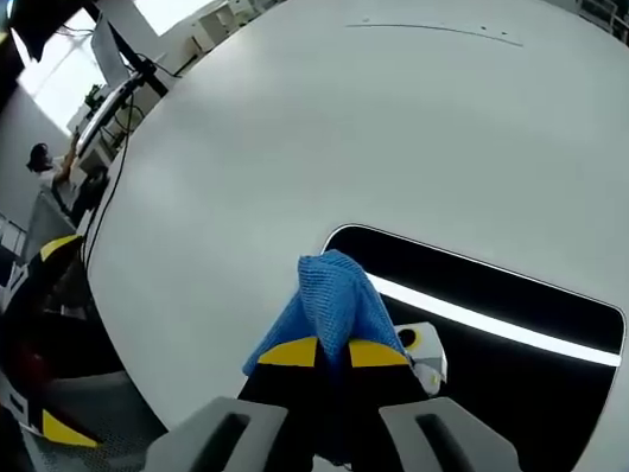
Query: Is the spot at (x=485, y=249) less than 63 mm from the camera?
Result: No
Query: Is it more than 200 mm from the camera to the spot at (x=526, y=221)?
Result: No
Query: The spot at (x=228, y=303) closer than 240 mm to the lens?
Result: Yes
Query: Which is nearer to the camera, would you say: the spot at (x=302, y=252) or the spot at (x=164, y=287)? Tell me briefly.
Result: The spot at (x=302, y=252) is closest.
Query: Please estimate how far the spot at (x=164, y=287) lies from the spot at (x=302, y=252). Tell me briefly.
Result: Somewhere around 142 mm.
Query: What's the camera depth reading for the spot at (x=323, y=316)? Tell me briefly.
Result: Roughly 100 mm.
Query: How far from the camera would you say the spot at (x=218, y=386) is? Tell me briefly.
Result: Estimated at 145 mm.
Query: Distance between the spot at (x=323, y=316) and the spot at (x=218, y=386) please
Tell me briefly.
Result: Close to 112 mm.
